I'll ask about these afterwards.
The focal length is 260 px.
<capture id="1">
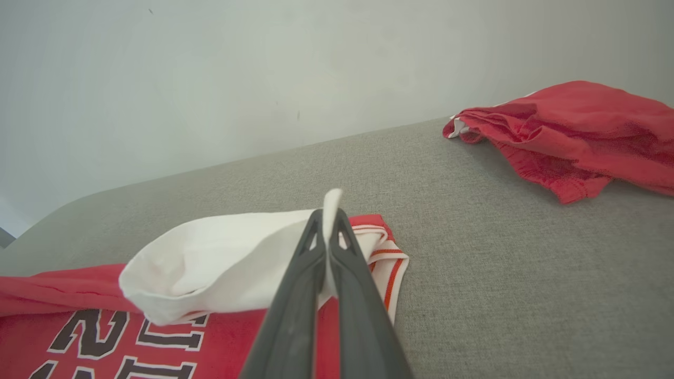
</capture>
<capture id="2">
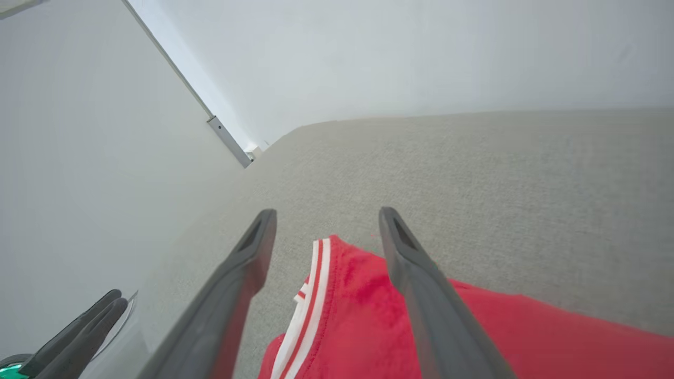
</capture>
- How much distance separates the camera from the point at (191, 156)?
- 851 millimeters
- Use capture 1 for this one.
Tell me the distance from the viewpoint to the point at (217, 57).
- 478 millimeters
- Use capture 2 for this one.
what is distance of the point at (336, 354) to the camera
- 174 millimeters
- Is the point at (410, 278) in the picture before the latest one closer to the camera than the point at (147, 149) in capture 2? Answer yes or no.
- yes
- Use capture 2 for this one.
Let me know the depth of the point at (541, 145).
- 248 millimeters
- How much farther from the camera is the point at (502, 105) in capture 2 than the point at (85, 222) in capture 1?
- 79 millimeters
